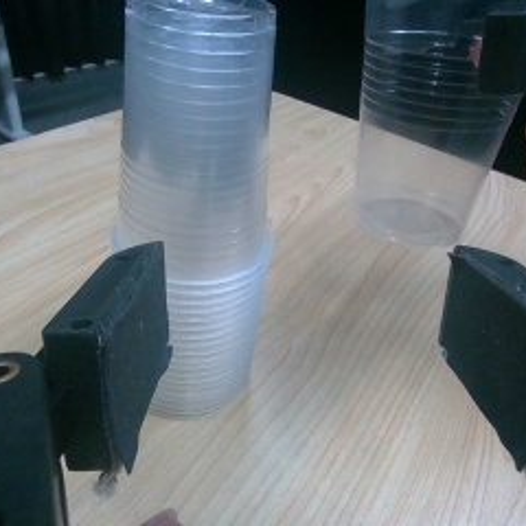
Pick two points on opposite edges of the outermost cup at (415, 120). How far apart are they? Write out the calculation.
Physical size ≈ 5.3 cm
Endpoints: (359, 117), (506, 126)
Apparent size = √((506 - 359)² + (126 - 117)²) = 147 px
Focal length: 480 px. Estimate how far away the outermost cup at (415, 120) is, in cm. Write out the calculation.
Distance = focal length · physical size / apparent size = 480 · 5.3 / 147 = 17.3 cm
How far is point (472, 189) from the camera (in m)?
0.186
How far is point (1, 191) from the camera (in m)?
0.384
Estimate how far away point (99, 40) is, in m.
2.341
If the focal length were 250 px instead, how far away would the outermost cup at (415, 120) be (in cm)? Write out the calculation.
Distance = focal length · physical size / apparent size = 250 · 5.3 / 147 = 9.0 cm
